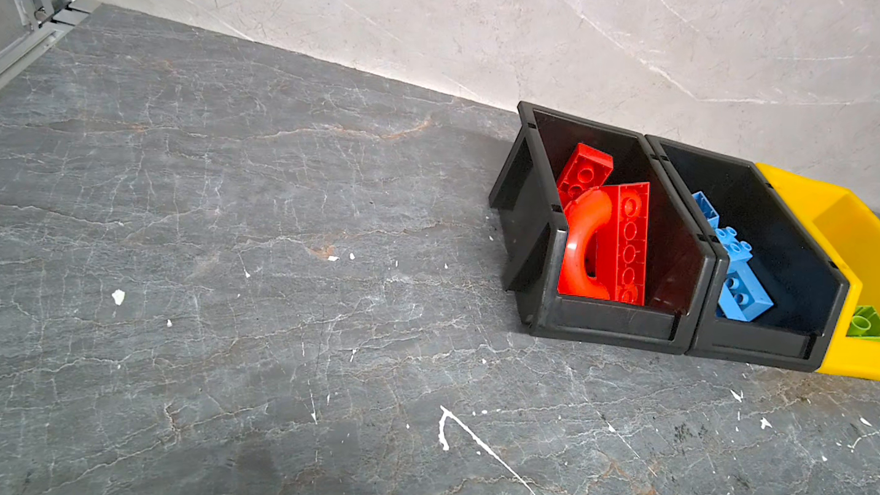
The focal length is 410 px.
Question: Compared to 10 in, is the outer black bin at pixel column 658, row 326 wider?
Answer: No.

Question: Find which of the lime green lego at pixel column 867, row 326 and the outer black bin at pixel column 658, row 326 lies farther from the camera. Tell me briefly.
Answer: The lime green lego lies farther out.

